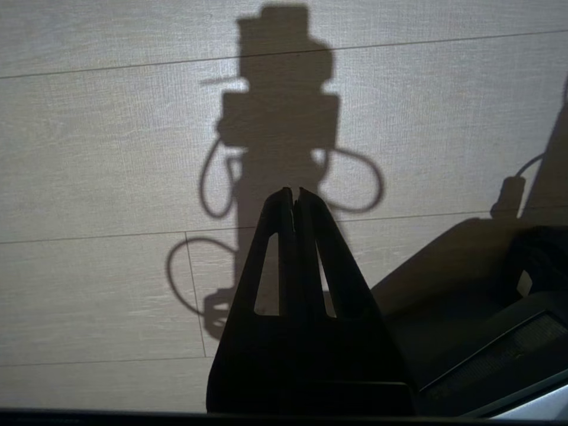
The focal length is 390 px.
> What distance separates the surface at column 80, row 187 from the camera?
454 mm
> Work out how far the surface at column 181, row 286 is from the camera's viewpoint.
505 mm
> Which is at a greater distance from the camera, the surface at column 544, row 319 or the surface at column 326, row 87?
the surface at column 326, row 87
